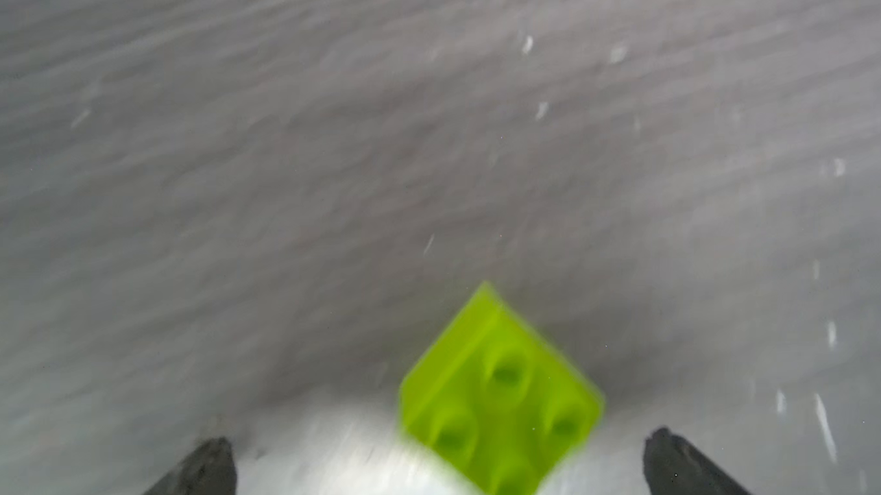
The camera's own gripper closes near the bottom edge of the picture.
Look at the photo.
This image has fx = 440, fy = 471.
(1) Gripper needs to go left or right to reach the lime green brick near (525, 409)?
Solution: Right
